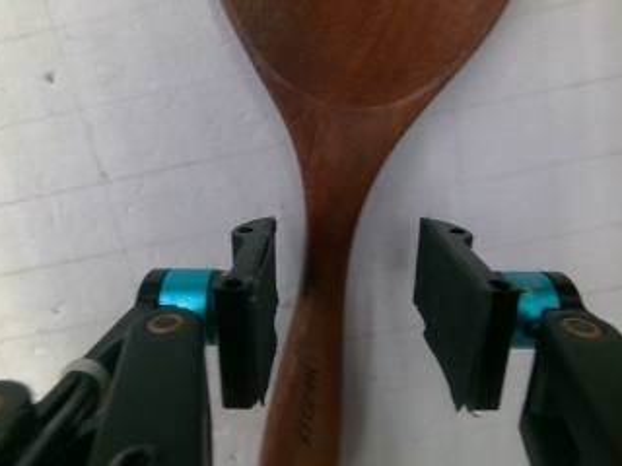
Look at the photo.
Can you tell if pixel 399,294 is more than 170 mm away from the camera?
no
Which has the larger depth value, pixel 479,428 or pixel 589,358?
pixel 479,428
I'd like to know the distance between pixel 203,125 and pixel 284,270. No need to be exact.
44 mm
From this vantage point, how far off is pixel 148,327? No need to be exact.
61 mm
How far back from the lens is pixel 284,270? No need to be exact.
113 mm
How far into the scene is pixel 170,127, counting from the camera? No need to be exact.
108 mm
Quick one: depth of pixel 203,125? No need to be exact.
108 mm
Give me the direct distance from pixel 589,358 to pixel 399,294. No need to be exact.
65 mm
